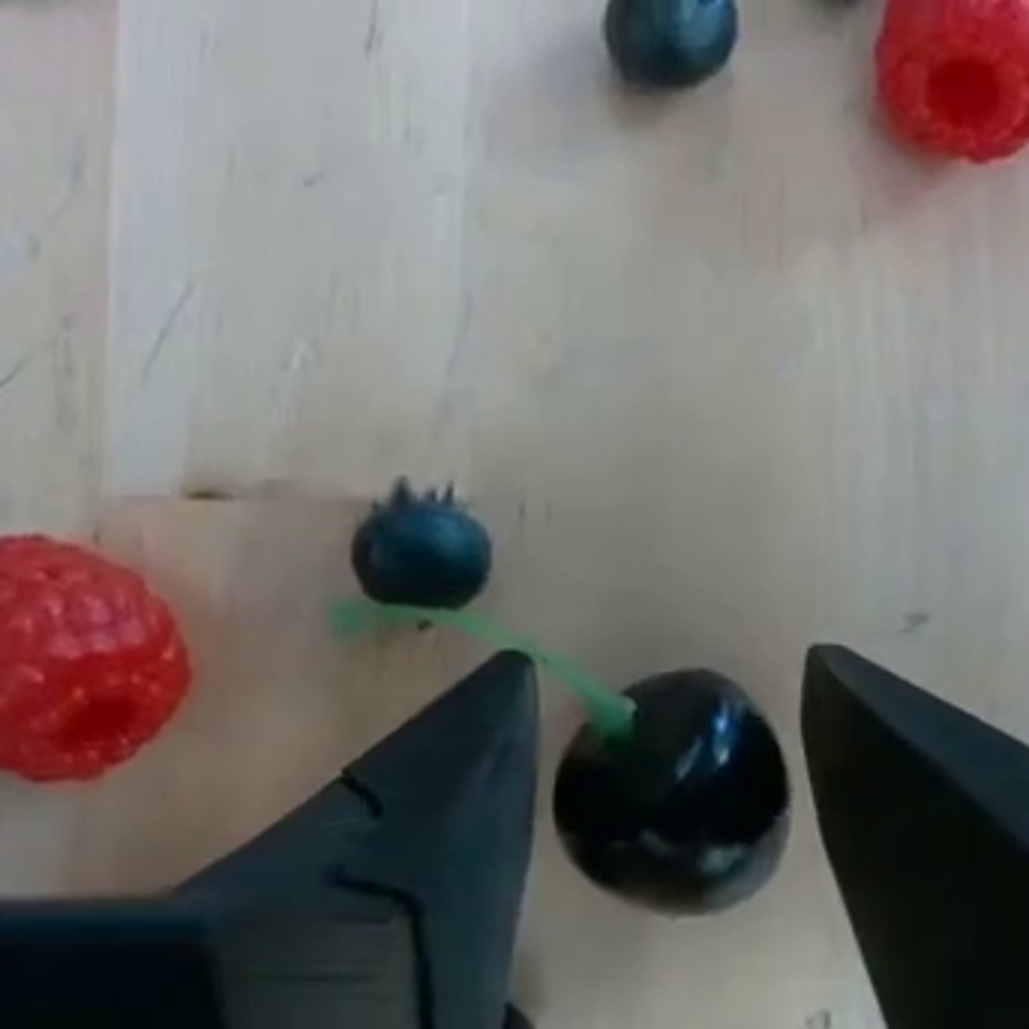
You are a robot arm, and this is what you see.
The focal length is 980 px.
In this photo, the way the blueberry at (418, 547) must go, left or right, to reach the dark cherry at (670, 787) is right.
The way the dark cherry at (670, 787) must go, vertically in the frame, to land at the blueberry at (418, 547) is up.
If the raspberry at (67, 658) were picked up and set down at the blueberry at (418, 547), it would have traveled across the image to the right.
